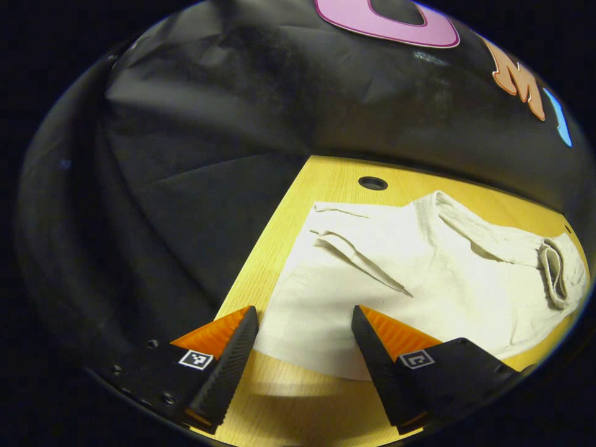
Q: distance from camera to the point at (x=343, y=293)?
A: 17.5 cm.
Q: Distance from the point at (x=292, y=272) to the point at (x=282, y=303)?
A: 4.2 cm.
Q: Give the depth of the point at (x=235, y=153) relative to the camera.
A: 37.2 cm.
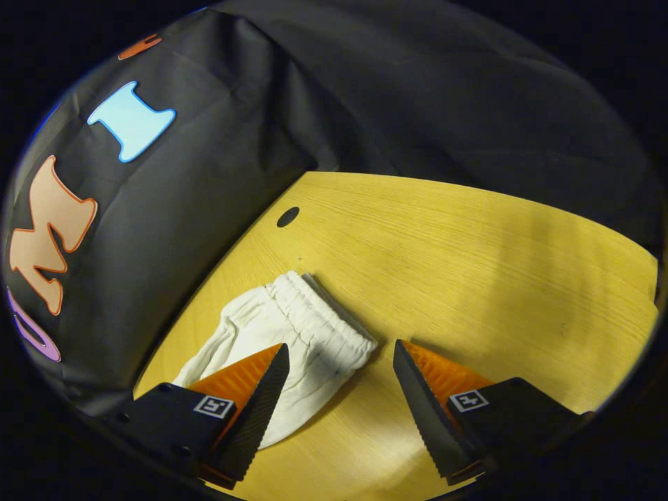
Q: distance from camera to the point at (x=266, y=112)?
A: 46.8 cm.
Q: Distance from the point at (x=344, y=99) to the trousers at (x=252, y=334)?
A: 72.3 cm.
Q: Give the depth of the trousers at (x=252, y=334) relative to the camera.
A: 22.7 cm.
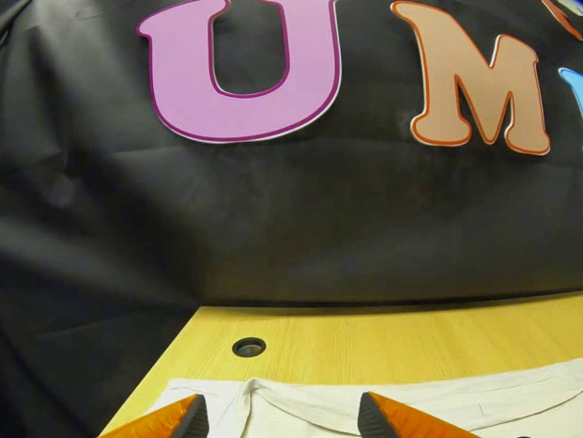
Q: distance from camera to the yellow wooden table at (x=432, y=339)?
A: 40.2 cm.
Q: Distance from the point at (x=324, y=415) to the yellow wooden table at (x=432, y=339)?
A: 25.4 cm.
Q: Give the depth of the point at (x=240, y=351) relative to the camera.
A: 41.2 cm.
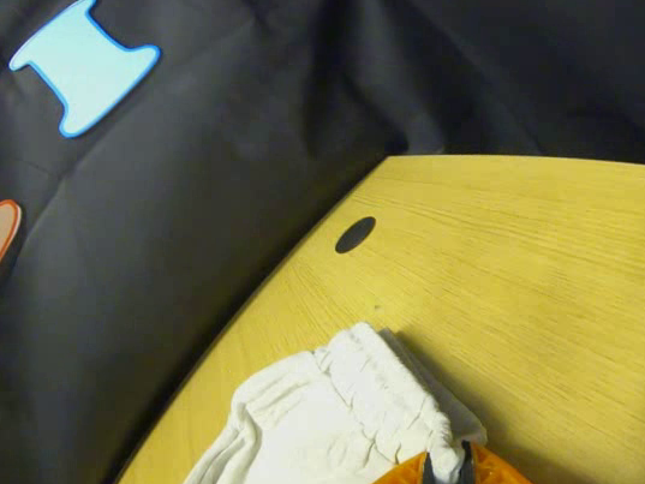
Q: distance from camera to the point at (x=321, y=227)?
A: 55.3 cm.
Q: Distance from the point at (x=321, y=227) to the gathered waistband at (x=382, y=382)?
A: 39.2 cm.
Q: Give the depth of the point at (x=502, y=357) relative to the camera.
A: 16.9 cm.
